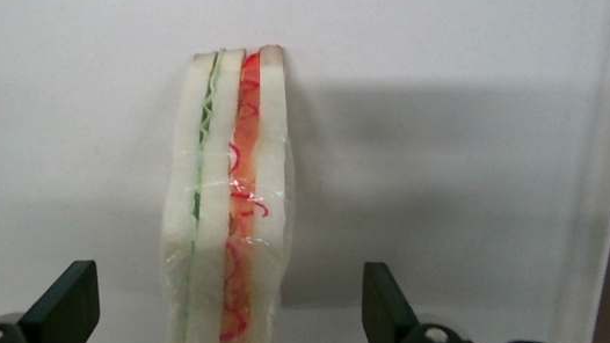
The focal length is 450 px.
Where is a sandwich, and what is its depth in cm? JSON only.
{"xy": [227, 223], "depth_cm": 17.4}
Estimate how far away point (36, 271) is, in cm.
27.4
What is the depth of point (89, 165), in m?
0.25
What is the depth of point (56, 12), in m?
0.23
